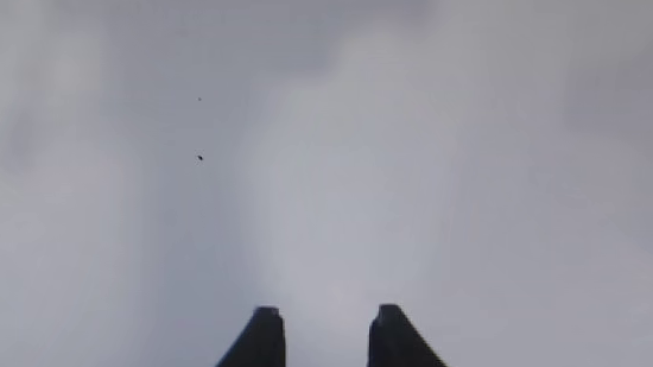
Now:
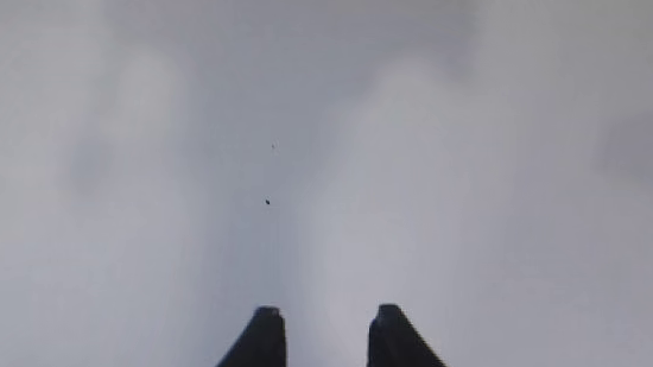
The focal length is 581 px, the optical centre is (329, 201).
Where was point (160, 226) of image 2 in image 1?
[94, 194]
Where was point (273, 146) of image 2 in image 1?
[204, 101]
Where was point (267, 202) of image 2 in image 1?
[199, 157]
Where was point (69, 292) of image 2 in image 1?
[6, 271]
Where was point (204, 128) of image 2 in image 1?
[128, 87]
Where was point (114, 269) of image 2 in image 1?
[50, 242]
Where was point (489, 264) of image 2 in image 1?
[435, 203]
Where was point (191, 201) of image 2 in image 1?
[124, 165]
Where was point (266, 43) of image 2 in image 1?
out of view
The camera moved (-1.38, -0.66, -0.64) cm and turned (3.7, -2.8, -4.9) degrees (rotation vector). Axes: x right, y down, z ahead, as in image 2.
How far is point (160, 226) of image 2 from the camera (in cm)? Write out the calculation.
Match in image 1: (94, 194)
Lens distortion: small
Without the rotation = (94, 194) rotated by (-3.7, 2.8, 4.9) degrees = (126, 213)
Shift in x = 126 - 160 = -34 px
Pixels from centre = 126 - 329 = -203 px
Depth = (focal length * move right - pixels from centre * move ahead) / shift = (581 * (-1.38) - (-203) * (-0.64)) / (-34) = (-801.78 - 129.92) / (-34) = -931.7 / (-34) = 27.4 cm
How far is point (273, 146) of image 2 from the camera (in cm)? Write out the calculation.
Match in image 1: (204, 101)
Lens distortion: small
Without the rotation = (204, 101) rotated by (-3.7, 2.8, 4.9) degrees = (242, 131)
Shift in x = 242 - 273 = -31 px
Pixels from centre = 242 - 329 = -87 px
Depth = (focal length * move right - pixels from centre * move ahead) / shift = (581 * (-1.38) - (-87) * (-0.64)) / (-31) = (-801.78 - 55.68) / (-31) = -857.46 / (-31) = 27.7 cm
